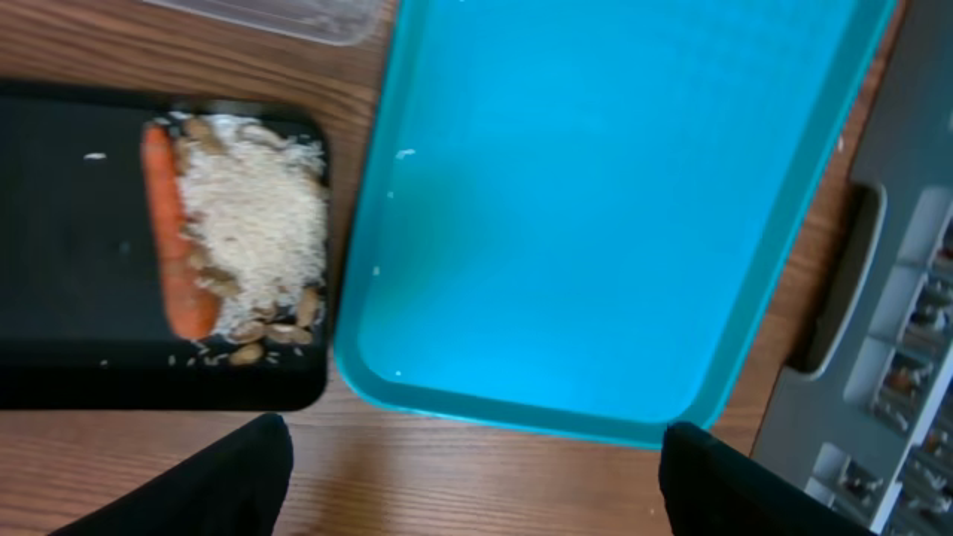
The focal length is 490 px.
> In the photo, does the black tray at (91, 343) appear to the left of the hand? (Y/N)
Y
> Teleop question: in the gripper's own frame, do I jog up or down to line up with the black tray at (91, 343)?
down
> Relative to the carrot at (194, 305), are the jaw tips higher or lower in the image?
lower
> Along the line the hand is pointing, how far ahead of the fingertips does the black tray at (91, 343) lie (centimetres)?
18.8 cm
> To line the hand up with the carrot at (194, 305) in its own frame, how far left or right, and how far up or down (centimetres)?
16.9 cm left; 7.4 cm down
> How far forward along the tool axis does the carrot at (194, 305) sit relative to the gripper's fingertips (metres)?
0.178 m
